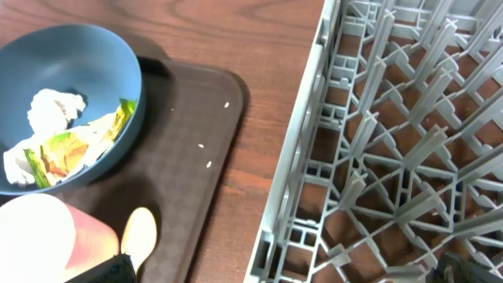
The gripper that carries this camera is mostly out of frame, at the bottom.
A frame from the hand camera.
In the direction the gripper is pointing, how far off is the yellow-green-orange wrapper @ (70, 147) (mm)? About 223 mm
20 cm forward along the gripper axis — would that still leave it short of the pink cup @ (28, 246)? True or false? False
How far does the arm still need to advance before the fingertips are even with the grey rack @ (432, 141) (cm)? About 15.2 cm
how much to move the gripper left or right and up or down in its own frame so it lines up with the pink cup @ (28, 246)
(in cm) 18.5 cm left and 7.4 cm down
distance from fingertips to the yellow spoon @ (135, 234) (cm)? About 24.7 cm
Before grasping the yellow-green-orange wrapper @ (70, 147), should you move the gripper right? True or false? False
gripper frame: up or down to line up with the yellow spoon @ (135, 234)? Down
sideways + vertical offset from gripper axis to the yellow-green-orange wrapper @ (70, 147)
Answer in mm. 219 mm left and 40 mm down
